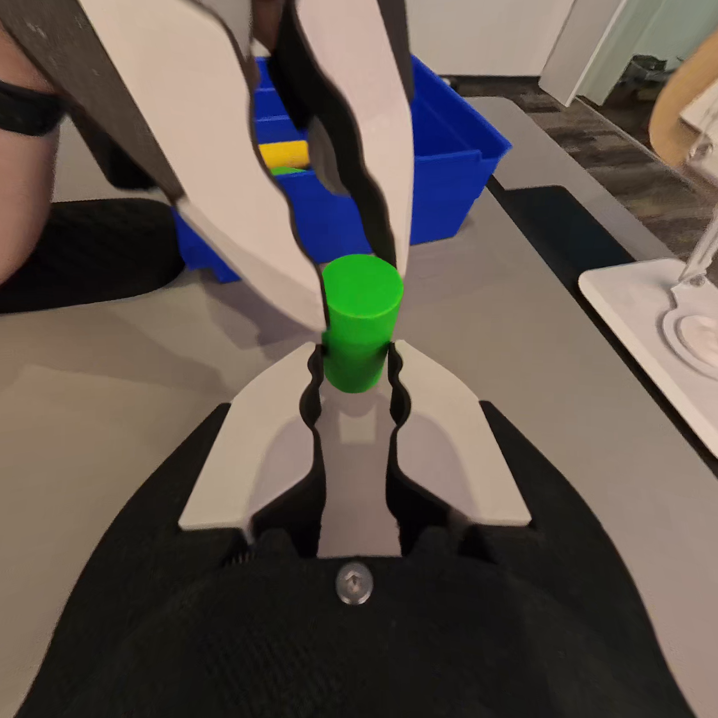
the point at (605,22) depth from viewpoint: 2180 mm
distance the point at (663,262) to the point at (444,713): 510 mm
distance from the point at (379,500) to the point at (599,379): 228 mm
the point at (529,88)/the point at (663,262) closer to camera: the point at (663,262)
point-to-point distance the point at (626,7)–the point at (605,22): 282 mm
